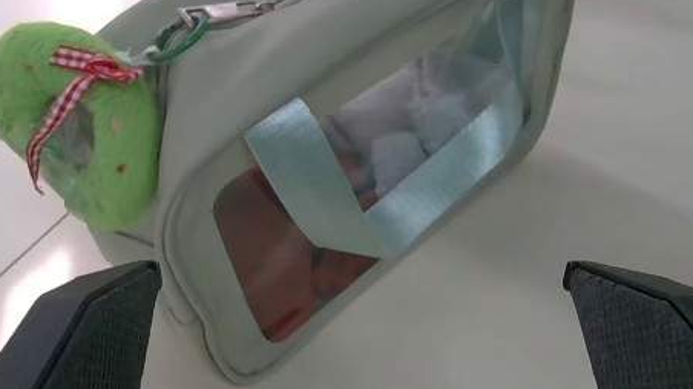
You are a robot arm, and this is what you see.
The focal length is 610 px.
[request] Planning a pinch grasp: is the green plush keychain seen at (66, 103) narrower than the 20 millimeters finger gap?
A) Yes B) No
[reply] B
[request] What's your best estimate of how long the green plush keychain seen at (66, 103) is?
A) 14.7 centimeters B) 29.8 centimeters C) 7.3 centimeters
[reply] C
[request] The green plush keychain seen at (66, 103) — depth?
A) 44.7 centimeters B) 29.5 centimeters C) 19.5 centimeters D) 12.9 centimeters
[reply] C
